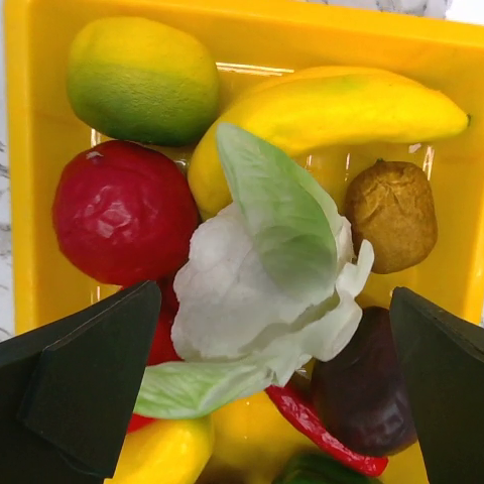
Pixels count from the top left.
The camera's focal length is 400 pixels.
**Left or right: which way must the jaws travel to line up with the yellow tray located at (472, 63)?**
right

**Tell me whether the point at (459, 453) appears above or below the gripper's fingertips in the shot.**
below

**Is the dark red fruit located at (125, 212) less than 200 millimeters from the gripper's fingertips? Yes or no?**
yes

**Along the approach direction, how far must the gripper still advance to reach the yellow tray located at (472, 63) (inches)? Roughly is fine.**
5

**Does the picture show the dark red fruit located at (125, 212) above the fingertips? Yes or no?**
yes

